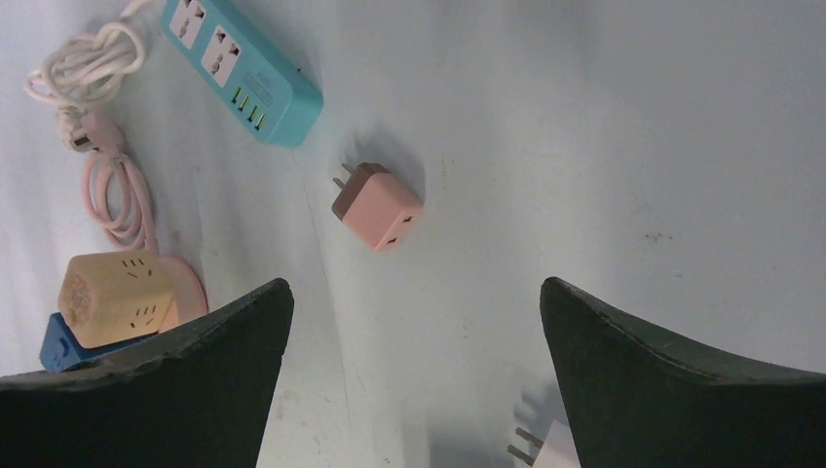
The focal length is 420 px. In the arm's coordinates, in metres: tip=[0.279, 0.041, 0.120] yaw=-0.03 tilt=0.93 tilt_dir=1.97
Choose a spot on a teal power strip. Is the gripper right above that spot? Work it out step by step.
Teal power strip: at (271, 97)
Spot straight below the gripper: (512, 253)
Gap right in the picture ≈ -0.156 m
Gap up in the picture ≈ 0.105 m
Picture right, in the arm's axes = (cos(yaw), sin(yaw)) = (cos(-0.03), sin(-0.03)) = (1.000, -0.030)
Picture up, in the arm's axes = (-sin(yaw), cos(yaw)) = (0.030, 1.000)
Move = gap right × picture right + gap up × picture up = -0.156 × (1.000, -0.030) + 0.105 × (0.030, 1.000) = (-0.153, 0.110) m
Goal = tip + move = (0.279, 0.041) + (-0.153, 0.110) = (0.126, 0.151) m
Length of the move = √((-0.153)² + 0.110²) = 0.188 m
Lined up (within 0.02 m)? 0.188 ≥ 0.02, so no
